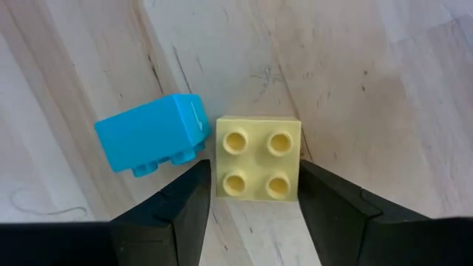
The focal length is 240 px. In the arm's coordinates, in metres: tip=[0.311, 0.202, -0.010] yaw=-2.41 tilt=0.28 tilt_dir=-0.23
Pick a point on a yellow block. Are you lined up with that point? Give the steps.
Yellow block: at (258, 157)
Spot straight below the gripper: (259, 173)
Error right in the picture ≈ 0.001 m
Error up in the picture ≈ 0.014 m
Picture right, in the arm's axes = (cos(yaw), sin(yaw)) = (cos(-2.41), sin(-2.41)) = (-0.744, -0.668)
Picture up, in the arm's axes = (-sin(yaw), cos(yaw)) = (0.668, -0.744)
Move = error right * picture right + error up * picture up = 0.001 * (-0.744, -0.668) + 0.014 * (0.668, -0.744) = (0.009, -0.011) m
Target = tip + move = (0.311, 0.202) + (0.009, -0.011) = (0.320, 0.191) m
Distance to move = sqrt(0.009^2 + (-0.011)^2) = 0.014 m
Lined up (within 0.02 m)? 0.014 < 0.02, so yes
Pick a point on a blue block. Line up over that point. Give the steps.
Blue block: at (151, 136)
Spot straight below the gripper: (259, 173)
Error right in the picture ≈ -0.032 m
Error up in the picture ≈ 0.022 m
Picture right, in the arm's axes = (cos(yaw), sin(yaw)) = (cos(-2.41), sin(-2.41)) = (-0.744, -0.668)
Picture up, in the arm's axes = (-sin(yaw), cos(yaw)) = (0.668, -0.744)
Move = error right * picture right + error up * picture up = -0.032 * (-0.744, -0.668) + 0.022 * (0.668, -0.744) = (0.039, 0.005) m
Target = tip + move = (0.311, 0.202) + (0.039, 0.005) = (0.350, 0.207) m
Distance to move = sqrt(0.039^2 + 0.005^2) = 0.039 m
Lined up before moving (within 0.02 m)? 0.039 >= 0.02, so no
